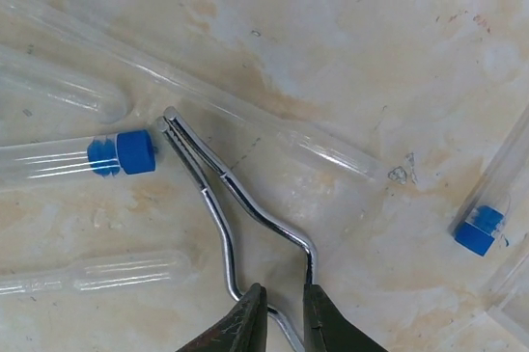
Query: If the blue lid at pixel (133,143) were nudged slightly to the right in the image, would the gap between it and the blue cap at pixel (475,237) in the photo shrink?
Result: Yes
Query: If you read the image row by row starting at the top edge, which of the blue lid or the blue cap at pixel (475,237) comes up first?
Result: The blue lid
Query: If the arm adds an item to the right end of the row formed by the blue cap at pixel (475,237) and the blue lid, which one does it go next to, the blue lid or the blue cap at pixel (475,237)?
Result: The blue cap
